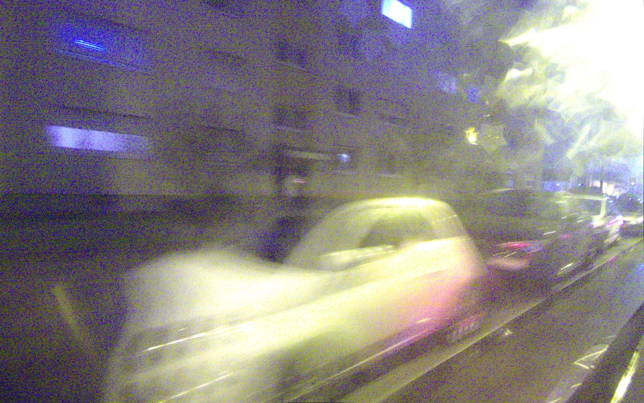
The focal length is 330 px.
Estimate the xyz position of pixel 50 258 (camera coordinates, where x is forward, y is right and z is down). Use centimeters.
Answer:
(558, -448, 98)

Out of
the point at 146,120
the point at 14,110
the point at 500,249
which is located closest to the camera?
the point at 500,249

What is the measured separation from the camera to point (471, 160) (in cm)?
2348

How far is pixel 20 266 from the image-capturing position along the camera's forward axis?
197 inches

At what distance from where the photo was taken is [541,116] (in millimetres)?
30553

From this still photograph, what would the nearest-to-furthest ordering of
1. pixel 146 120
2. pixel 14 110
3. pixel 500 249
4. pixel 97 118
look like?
pixel 500 249, pixel 14 110, pixel 97 118, pixel 146 120

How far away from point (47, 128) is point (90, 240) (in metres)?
5.32

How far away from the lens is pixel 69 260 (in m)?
5.52

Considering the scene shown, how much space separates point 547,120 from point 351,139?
981 inches

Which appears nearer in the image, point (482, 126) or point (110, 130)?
point (110, 130)

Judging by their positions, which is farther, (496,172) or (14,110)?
(496,172)

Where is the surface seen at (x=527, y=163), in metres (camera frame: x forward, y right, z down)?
(29.02, 18.29, -2.90)

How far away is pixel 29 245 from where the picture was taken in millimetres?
5837

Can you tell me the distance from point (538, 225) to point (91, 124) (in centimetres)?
1196

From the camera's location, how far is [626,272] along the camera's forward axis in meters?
6.71

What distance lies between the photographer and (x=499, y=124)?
1036 inches

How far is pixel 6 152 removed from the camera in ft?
30.0

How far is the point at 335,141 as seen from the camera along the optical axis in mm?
16088

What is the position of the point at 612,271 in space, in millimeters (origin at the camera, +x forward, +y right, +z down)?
(6867, 6084, 1454)

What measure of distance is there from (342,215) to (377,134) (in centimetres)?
1586

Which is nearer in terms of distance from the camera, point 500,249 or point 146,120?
point 500,249

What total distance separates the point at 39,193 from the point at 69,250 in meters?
5.24

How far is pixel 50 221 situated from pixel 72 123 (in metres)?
3.61
